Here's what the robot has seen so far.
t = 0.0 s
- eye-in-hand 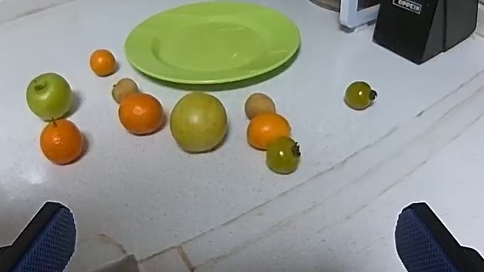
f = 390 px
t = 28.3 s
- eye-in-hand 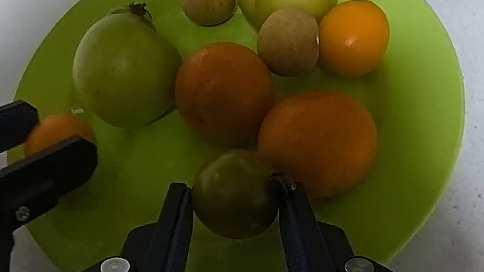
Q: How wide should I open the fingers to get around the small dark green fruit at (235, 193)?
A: 25 millimetres
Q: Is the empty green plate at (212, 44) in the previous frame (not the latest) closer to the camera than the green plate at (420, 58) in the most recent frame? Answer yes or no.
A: No
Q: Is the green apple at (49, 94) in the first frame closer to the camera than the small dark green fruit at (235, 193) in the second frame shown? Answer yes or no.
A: No
